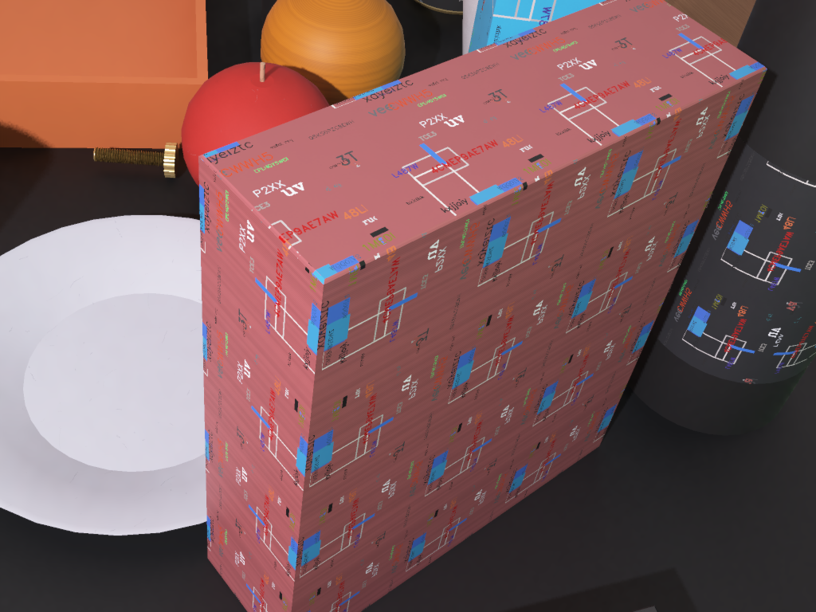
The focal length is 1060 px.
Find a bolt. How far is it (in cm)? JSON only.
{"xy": [143, 158], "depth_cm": 57.4}
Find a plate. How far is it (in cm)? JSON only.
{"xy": [104, 377], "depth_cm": 48.2}
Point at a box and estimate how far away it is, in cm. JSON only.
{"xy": [445, 292], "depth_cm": 29.5}
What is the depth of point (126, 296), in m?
0.516
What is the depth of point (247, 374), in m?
0.314
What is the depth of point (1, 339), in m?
0.481
